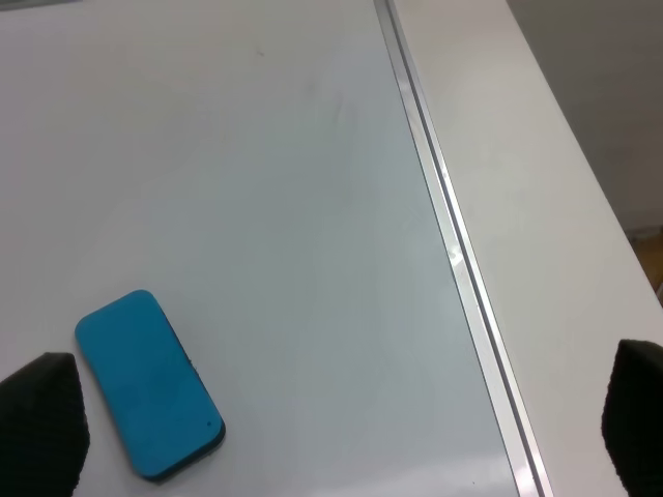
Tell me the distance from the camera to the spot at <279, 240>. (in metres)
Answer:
0.458 m or so.
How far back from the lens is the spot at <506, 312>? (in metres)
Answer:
I'd say 0.408 m.
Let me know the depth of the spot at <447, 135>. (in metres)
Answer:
That's 0.517 m.
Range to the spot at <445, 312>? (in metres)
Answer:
The camera is 0.411 m from the spot at <445, 312>.
